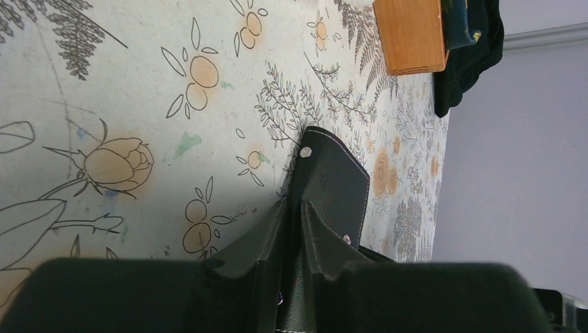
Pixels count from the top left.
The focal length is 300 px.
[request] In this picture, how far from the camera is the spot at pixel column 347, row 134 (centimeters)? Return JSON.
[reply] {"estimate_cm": 21.3}
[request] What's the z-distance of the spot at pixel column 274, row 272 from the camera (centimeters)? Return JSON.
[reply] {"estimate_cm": 10.3}
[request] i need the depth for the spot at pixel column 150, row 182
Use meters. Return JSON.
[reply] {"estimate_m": 0.094}
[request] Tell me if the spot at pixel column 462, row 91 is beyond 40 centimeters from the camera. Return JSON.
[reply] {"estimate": true}
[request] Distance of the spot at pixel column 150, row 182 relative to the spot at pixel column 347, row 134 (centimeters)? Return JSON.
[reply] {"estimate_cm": 14.8}
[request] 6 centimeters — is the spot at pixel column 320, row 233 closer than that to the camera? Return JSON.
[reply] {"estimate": false}
